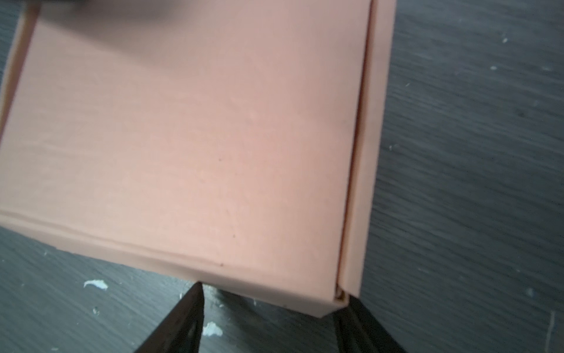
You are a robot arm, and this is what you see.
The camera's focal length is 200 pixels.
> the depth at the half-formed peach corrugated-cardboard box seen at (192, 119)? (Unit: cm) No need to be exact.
7 cm
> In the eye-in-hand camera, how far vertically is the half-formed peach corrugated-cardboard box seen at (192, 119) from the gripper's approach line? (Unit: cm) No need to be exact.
up 7 cm
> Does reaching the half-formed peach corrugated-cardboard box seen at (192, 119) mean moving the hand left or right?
left
